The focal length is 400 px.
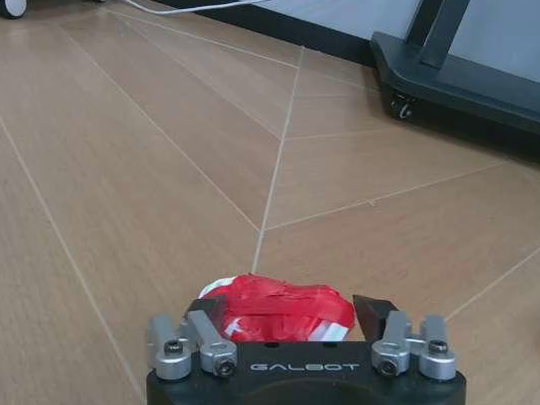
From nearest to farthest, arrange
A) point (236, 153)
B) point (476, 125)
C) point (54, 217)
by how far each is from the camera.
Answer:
point (54, 217), point (236, 153), point (476, 125)

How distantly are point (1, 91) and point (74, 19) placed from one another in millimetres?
354

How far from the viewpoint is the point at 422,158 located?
0.586 metres

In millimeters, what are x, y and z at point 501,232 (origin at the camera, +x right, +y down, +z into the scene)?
(269, 35, 453)

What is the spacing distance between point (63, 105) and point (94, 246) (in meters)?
0.234

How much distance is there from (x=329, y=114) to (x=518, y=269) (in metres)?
0.359

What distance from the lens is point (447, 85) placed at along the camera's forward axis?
0.649 meters

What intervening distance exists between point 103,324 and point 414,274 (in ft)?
0.832

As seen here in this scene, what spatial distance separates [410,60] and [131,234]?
2.124 feet

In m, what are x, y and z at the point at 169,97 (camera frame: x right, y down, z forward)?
(-0.134, -0.139, 0.530)

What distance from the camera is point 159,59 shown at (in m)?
0.652

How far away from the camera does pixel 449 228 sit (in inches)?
16.89

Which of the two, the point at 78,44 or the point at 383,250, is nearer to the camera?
the point at 383,250

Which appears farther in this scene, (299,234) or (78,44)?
(78,44)

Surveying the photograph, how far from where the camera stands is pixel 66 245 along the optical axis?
0.266 metres

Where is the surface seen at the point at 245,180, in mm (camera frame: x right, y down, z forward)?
(-25, -22, 404)

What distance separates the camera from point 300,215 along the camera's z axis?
0.376 meters

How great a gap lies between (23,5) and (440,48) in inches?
27.34

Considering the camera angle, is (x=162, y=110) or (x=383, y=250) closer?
(x=383, y=250)

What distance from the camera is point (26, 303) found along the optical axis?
22.3 cm

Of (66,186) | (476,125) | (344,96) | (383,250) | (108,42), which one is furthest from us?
(476,125)

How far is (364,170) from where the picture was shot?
0.501 m

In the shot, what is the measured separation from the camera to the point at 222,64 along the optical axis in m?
0.718
